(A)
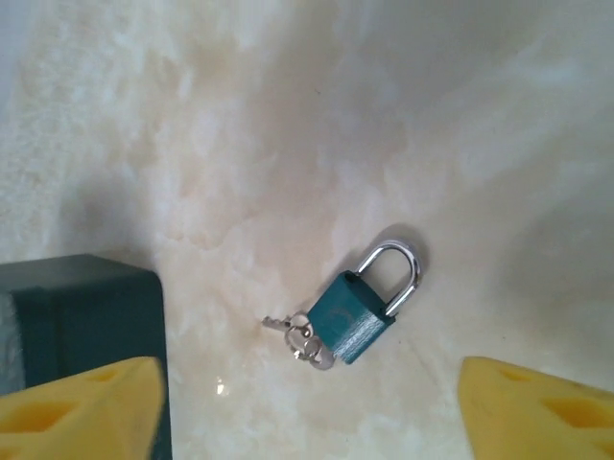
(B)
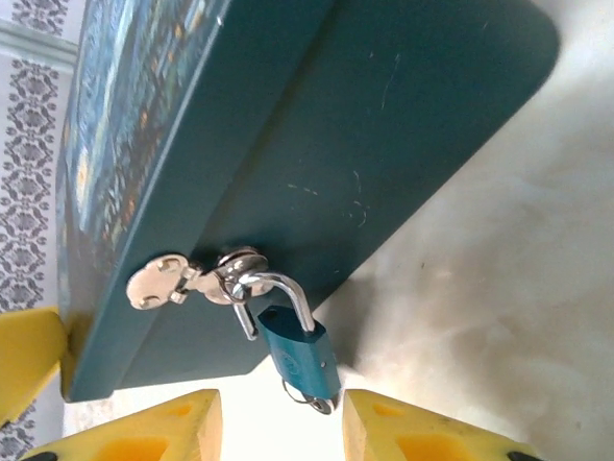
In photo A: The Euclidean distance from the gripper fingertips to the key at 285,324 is 7.2 centimeters.
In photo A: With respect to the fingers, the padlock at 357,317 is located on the right.
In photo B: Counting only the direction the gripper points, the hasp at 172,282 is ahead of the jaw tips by 1.8 centimeters.
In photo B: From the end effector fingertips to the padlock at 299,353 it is 2.3 centimeters.
